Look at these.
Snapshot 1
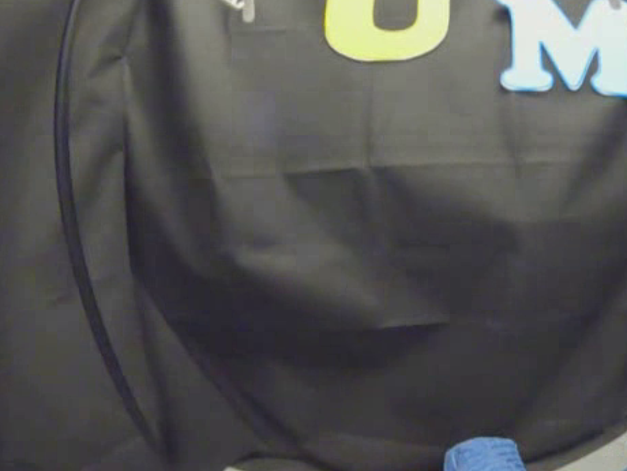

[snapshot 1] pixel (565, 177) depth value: 728 millimetres
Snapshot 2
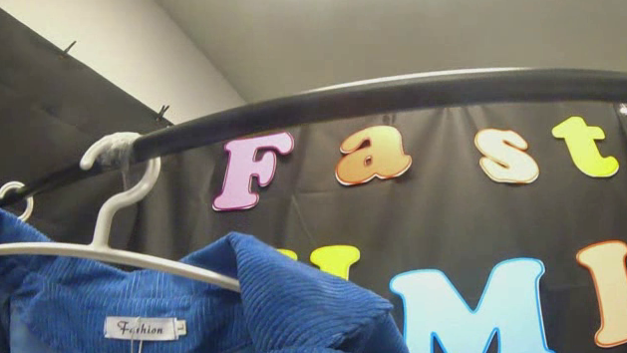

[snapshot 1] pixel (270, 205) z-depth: 877 millimetres
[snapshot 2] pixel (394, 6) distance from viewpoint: 1622 millimetres
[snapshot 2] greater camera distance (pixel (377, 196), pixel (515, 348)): pixel (377, 196)
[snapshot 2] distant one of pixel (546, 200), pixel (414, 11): pixel (414, 11)
